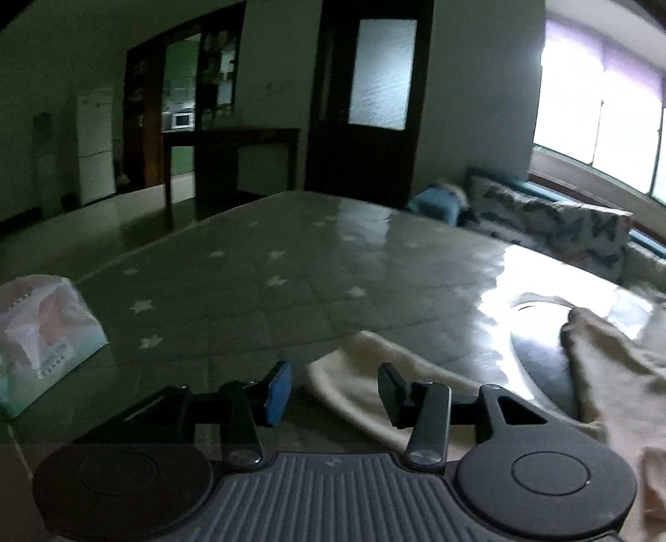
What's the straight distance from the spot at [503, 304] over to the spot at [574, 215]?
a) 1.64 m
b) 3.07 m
a
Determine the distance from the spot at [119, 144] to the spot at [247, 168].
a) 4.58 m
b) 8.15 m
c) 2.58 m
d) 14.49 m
c
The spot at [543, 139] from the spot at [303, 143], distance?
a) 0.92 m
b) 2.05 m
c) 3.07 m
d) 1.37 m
b
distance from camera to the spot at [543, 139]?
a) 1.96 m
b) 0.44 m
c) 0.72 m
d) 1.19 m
a
